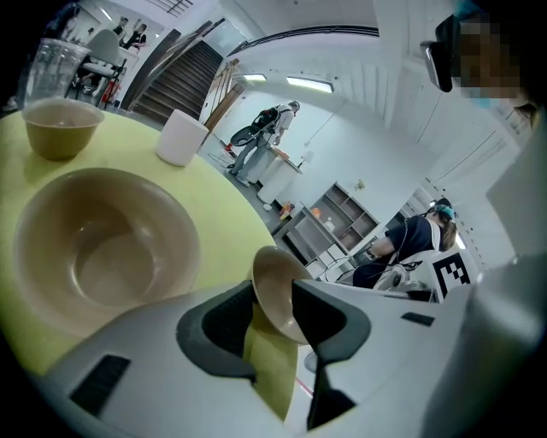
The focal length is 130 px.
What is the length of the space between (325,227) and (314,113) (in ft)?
7.723

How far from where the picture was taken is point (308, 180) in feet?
6.856

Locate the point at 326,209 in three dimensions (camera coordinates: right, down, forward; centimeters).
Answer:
(79.5, -14.3, 184.2)

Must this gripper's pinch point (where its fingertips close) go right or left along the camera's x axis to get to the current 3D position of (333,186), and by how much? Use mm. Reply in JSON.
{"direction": "right", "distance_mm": 896}

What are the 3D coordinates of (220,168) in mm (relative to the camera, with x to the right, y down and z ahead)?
(-816, -762, 1822)

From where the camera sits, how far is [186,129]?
175mm

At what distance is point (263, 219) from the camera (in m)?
1.539

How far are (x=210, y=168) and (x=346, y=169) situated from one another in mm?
2049

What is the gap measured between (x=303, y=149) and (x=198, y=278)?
257.2 centimetres

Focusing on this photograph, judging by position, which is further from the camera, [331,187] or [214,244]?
[331,187]

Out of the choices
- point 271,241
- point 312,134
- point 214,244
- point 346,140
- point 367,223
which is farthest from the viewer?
point 312,134

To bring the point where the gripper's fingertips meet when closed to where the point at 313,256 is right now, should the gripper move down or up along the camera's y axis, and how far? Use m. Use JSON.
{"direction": "down", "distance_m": 0.513}

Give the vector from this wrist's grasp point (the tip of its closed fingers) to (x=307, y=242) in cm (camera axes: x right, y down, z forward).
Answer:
(51.3, 31.5, 183.6)

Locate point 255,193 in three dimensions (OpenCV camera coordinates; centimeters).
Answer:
(-30.0, -40.7, 206.5)

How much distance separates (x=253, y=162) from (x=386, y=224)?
215.9 centimetres

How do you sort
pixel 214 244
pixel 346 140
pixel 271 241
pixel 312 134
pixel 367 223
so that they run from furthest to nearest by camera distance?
pixel 312 134 > pixel 346 140 > pixel 367 223 > pixel 271 241 > pixel 214 244

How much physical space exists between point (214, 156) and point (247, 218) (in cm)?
234.1

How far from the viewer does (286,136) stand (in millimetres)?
2436

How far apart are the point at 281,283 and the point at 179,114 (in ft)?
1.031

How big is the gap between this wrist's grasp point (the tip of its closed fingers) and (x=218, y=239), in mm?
112

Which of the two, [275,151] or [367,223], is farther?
[275,151]

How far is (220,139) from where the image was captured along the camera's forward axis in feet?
12.347

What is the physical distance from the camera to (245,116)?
326.9 cm

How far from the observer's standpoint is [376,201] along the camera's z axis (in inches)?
60.44

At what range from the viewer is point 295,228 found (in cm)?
206.7

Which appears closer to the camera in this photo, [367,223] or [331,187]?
[367,223]

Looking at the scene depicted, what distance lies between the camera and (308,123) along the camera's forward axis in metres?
2.197
